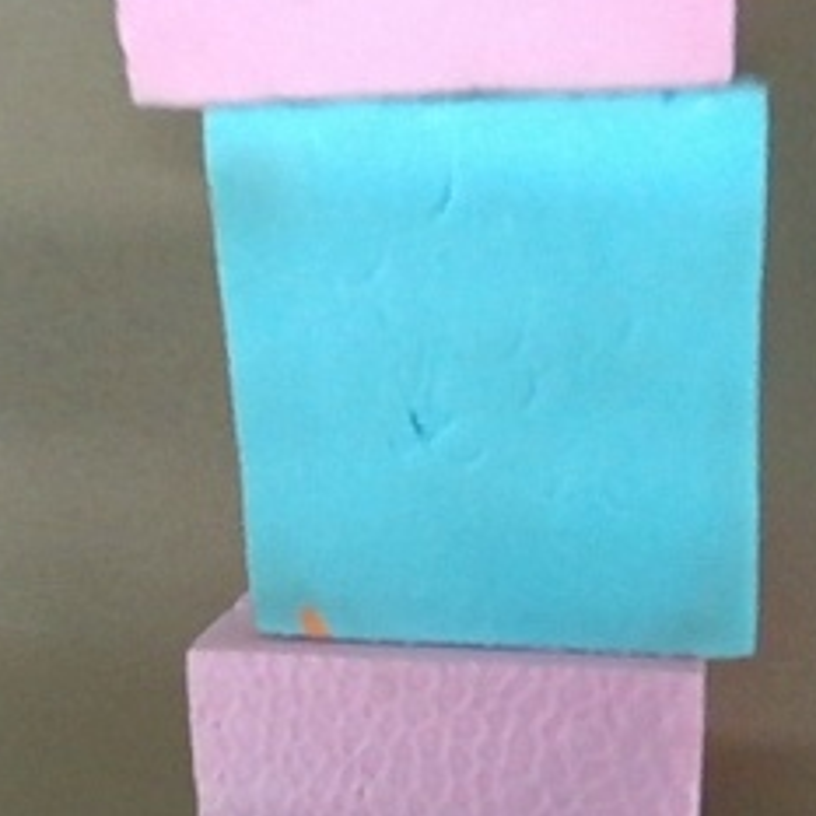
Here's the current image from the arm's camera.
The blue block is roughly 5.6 cm across.
